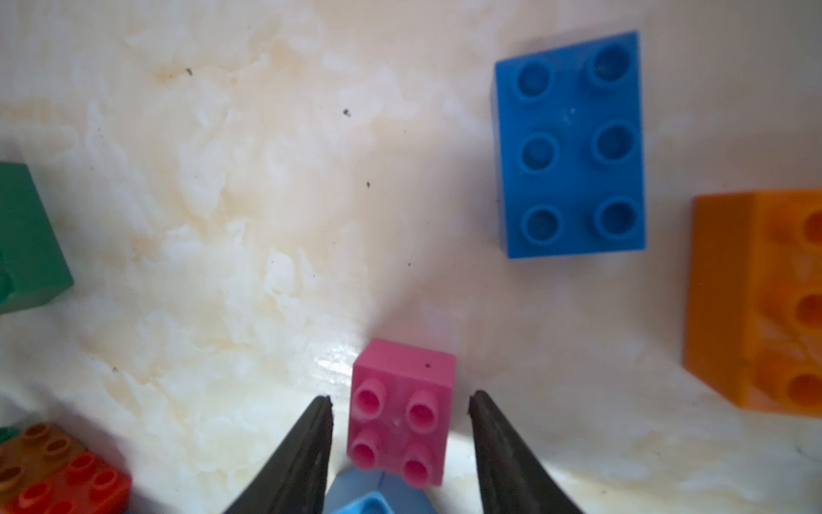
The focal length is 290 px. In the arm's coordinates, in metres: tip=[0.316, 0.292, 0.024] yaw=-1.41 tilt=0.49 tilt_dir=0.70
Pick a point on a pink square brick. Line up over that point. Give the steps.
Pink square brick: at (403, 413)
Where the gripper would land: (403, 413)
Gap right in the picture ≈ 0.001 m
Gap up in the picture ≈ 0.004 m
Picture right, in the arm's axes = (cos(yaw), sin(yaw)) = (cos(-1.41), sin(-1.41)) = (0.160, -0.987)
Picture up, in the arm's axes = (-sin(yaw), cos(yaw)) = (0.987, 0.160)
Move = gap right × picture right + gap up × picture up = 0.001 × (0.160, -0.987) + 0.004 × (0.987, 0.160) = (0.004, 0.000) m
Goal = tip + move = (0.316, 0.292) + (0.004, 0.000) = (0.320, 0.292) m
Distance to move = √(0.004² + 0.000²) = 0.004 m
Already lined up (within 0.02 m)? 0.004 < 0.02, so yes
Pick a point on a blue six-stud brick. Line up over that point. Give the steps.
Blue six-stud brick: at (570, 147)
Where the gripper would land: (403, 413)
Gap right in the picture ≈ 0.045 m
Gap up in the picture ≈ 0.076 m
Picture right, in the arm's axes = (cos(yaw), sin(yaw)) = (cos(-1.41), sin(-1.41)) = (0.160, -0.987)
Picture up, in the arm's axes = (-sin(yaw), cos(yaw)) = (0.987, 0.160)
Move = gap right × picture right + gap up × picture up = 0.045 × (0.160, -0.987) + 0.076 × (0.987, 0.160) = (0.082, -0.032) m
Goal = tip + move = (0.316, 0.292) + (0.082, -0.032) = (0.398, 0.260) m
Distance to move = √(0.082² + (-0.032)²) = 0.088 m
Already lined up (within 0.02 m)? 0.088 ≥ 0.02, so no
